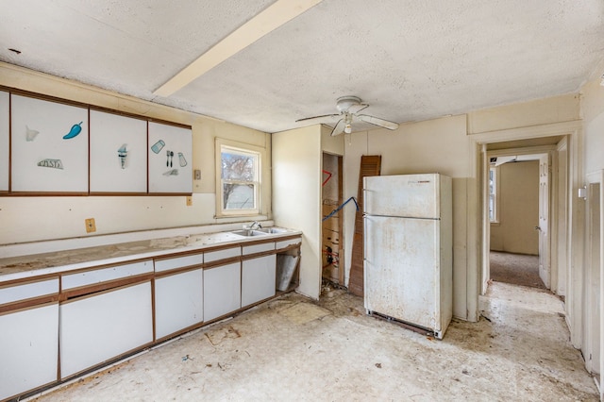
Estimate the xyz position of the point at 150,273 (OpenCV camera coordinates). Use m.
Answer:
(-1.38, 0.66, 2.34)

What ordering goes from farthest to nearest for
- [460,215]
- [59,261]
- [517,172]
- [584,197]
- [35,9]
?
[517,172]
[460,215]
[584,197]
[59,261]
[35,9]

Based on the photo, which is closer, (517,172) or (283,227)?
(283,227)

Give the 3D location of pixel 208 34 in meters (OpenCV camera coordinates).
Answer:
(-0.60, -1.06, 1.64)

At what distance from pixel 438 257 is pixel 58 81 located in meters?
3.98

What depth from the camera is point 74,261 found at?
6.58ft

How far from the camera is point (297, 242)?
3775mm

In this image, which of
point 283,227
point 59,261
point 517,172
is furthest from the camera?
point 517,172

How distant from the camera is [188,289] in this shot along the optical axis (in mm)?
2611

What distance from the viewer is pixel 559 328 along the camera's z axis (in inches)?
111

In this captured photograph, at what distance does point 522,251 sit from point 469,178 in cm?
496

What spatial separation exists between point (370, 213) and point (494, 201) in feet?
18.1

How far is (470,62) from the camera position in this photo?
1954 millimetres

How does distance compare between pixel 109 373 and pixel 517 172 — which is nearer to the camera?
pixel 109 373

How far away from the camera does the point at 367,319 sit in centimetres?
309

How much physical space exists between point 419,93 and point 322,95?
96cm

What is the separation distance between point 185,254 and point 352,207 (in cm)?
251

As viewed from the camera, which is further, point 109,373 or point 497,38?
point 109,373

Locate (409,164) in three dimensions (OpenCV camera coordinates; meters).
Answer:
(1.48, -0.50, 3.54)

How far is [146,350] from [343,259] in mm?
2780

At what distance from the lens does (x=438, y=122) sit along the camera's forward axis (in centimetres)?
330

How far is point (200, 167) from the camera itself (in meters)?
3.37

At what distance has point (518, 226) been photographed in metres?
6.37
